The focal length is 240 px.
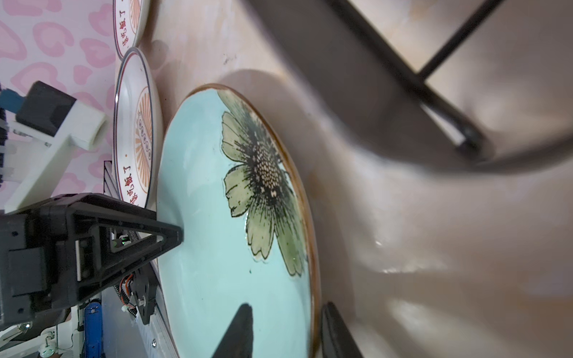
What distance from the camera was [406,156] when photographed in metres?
0.087

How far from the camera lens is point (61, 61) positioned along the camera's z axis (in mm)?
480

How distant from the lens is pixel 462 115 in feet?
0.244

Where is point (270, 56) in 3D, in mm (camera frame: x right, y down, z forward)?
(-10, -66, 139)

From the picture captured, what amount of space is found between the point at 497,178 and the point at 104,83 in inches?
27.12

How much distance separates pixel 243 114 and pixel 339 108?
52 mm

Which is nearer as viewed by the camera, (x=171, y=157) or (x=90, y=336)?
(x=171, y=157)

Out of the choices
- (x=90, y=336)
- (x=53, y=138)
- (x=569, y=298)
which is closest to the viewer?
(x=569, y=298)

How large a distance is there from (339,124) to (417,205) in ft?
0.146

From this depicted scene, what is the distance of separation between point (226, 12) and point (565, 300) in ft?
0.697

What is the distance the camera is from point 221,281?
0.173 meters

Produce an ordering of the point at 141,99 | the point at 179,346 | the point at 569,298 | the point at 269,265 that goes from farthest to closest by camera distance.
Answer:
the point at 141,99 > the point at 179,346 > the point at 269,265 > the point at 569,298

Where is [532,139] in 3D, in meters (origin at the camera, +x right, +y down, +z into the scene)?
(0.065, -0.010, 0.064)

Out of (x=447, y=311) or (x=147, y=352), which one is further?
(x=147, y=352)

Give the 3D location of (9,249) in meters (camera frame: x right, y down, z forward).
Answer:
(-0.165, 0.039, 0.142)

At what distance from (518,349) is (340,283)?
58 millimetres

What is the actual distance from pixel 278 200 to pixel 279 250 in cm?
2.4

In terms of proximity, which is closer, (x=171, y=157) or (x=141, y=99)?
(x=171, y=157)

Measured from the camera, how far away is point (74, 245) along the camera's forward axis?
16.4 centimetres

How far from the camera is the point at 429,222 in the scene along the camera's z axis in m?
0.083

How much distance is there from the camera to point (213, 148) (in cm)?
16.8

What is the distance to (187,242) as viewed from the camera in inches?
8.22

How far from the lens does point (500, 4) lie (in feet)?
0.220
